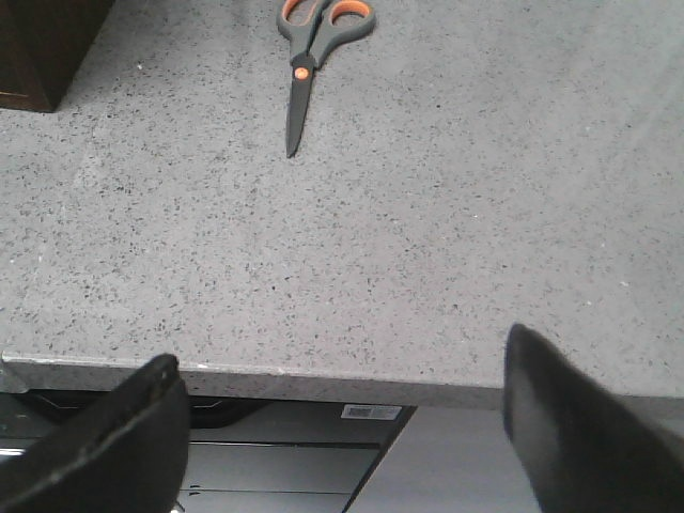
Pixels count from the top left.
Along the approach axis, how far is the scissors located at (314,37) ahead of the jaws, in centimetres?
35.5
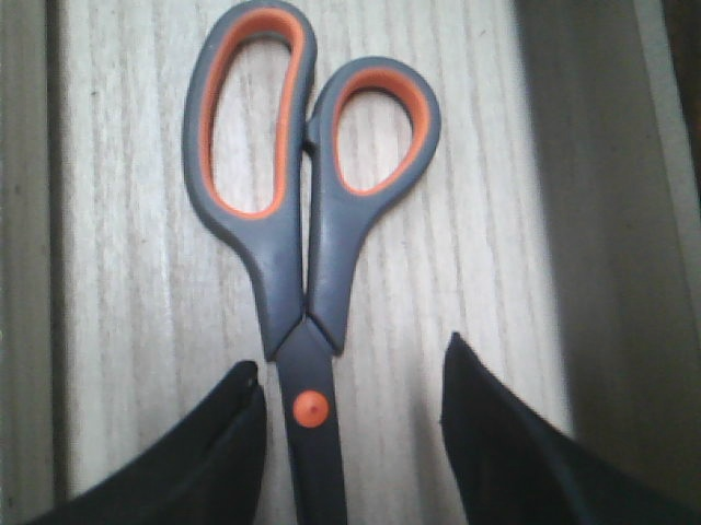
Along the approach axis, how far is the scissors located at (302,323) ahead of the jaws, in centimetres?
3.4
